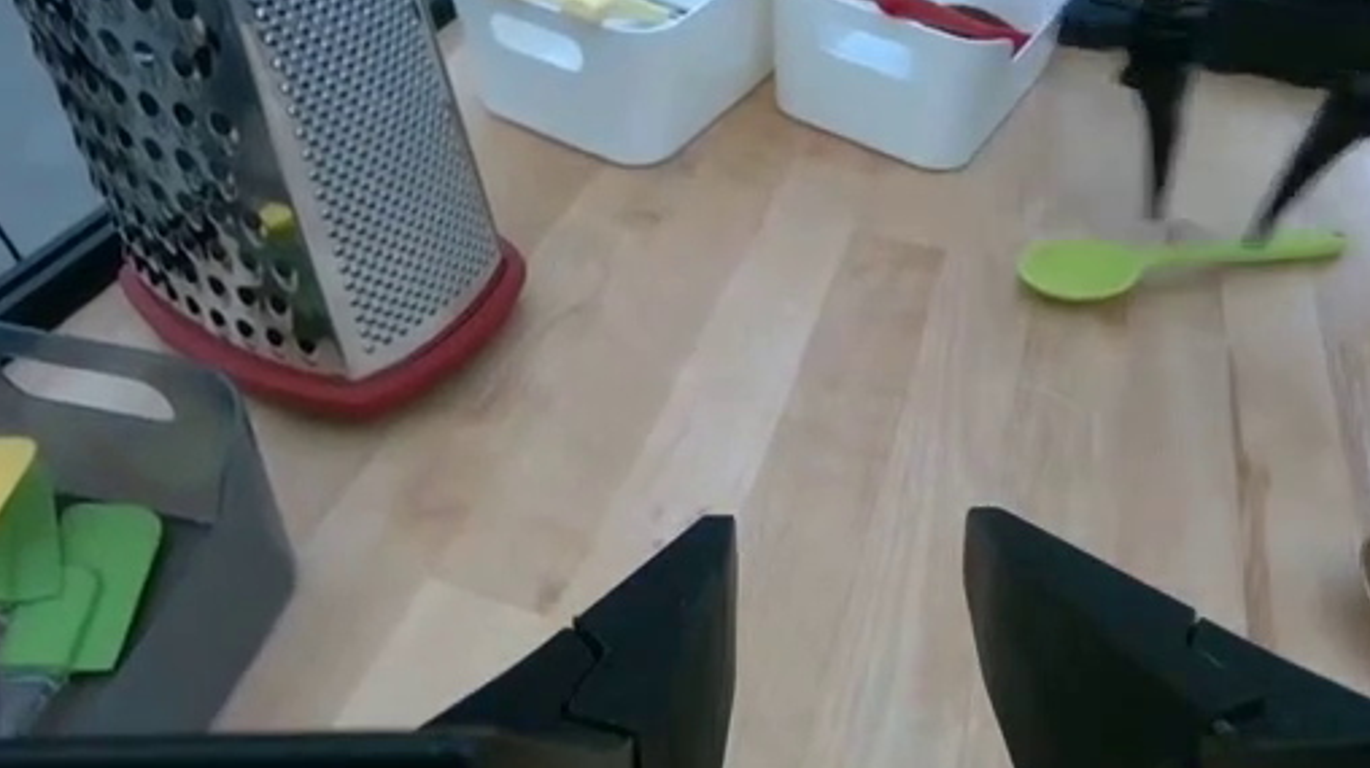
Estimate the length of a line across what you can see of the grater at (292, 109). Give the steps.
Physical size ≈ 13.2 cm
Endpoints: (94, 183), (438, 55)
Size in the image = √((438 − 94)² + (183 − 55)²) = 367 px
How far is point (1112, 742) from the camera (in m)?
0.070
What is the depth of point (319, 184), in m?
0.275
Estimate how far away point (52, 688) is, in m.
0.251
